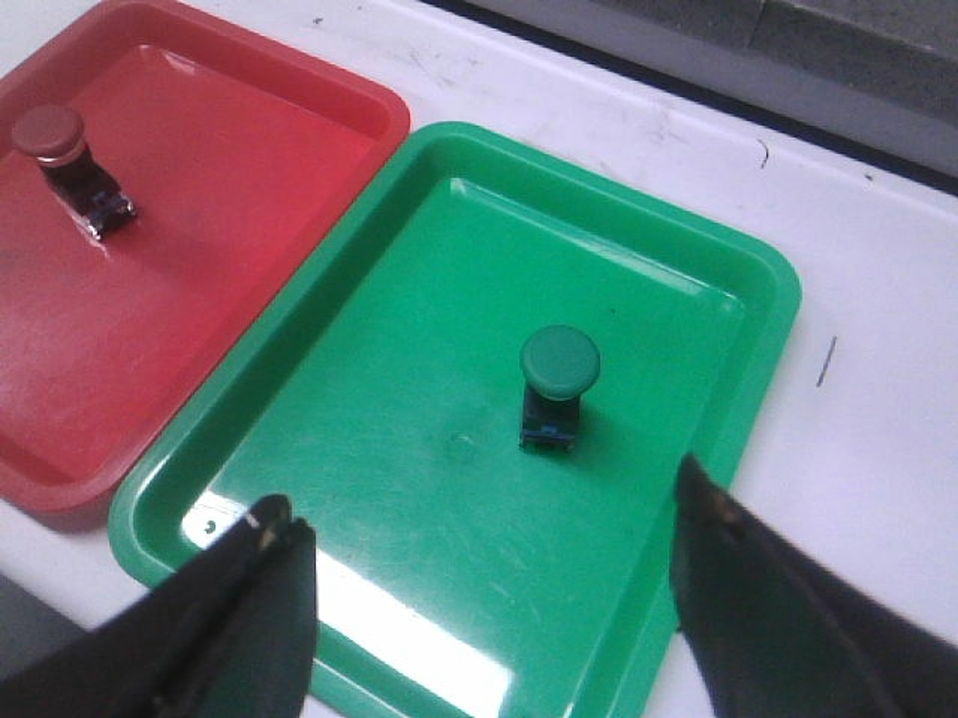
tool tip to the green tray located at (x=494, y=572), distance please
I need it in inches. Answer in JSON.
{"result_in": 10.3}

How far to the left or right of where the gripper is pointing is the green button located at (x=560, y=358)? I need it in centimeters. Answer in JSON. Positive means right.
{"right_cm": 3.5}

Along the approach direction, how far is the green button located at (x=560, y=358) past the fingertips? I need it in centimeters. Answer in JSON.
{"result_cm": 22.0}

